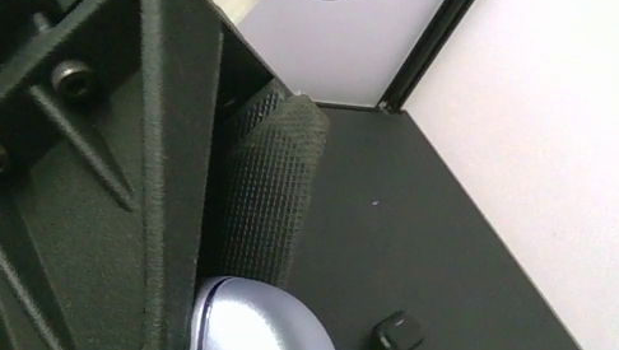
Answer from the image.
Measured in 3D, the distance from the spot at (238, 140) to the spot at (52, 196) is four centimetres.
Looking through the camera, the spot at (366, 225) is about sixty-seven centimetres away.
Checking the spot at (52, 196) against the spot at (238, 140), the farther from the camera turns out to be the spot at (238, 140).
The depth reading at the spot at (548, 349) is sixty-five centimetres.
